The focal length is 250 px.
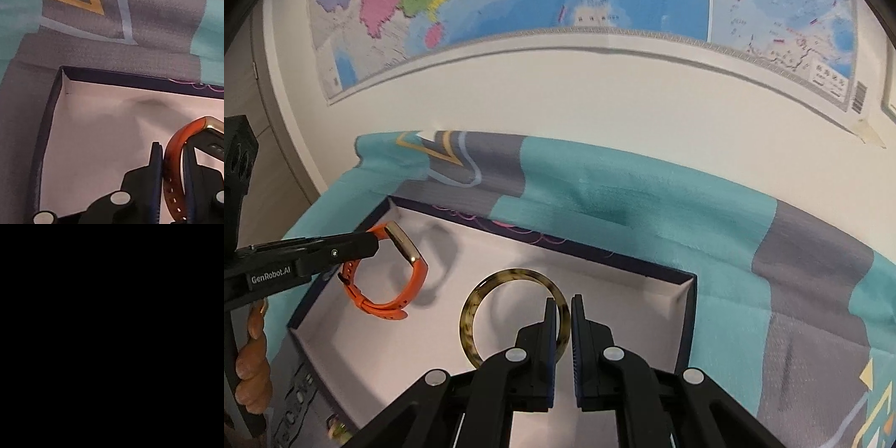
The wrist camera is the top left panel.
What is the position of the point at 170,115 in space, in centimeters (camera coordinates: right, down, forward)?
(4.5, 0.3, 19.0)

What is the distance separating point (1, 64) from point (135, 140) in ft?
0.432

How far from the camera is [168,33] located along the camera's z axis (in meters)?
0.251

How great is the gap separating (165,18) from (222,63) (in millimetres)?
75

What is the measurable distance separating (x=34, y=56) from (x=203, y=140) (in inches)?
6.12

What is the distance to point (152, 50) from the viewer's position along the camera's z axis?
221 mm

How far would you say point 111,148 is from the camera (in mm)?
174

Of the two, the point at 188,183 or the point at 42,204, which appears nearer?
the point at 188,183

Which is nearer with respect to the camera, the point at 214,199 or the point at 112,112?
the point at 214,199

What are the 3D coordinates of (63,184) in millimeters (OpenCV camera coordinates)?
(-33, 47, 157)

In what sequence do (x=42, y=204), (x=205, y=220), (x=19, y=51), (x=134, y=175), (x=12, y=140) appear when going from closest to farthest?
(x=205, y=220) < (x=134, y=175) < (x=42, y=204) < (x=12, y=140) < (x=19, y=51)

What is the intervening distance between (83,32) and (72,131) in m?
0.125

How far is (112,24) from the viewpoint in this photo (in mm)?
253

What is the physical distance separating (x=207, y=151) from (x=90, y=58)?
0.126 meters

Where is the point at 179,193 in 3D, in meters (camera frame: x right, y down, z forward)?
(0.029, 0.038, 0.106)

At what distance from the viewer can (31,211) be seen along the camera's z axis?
0.124m

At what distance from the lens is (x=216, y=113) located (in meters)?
0.192

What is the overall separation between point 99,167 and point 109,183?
1.3 centimetres

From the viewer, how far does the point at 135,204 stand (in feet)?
0.257

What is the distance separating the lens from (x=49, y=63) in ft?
0.674

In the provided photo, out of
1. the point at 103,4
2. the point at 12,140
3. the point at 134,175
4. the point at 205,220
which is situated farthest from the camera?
the point at 103,4

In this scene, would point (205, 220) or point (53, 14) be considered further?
point (53, 14)

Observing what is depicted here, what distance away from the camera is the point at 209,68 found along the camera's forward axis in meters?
0.216
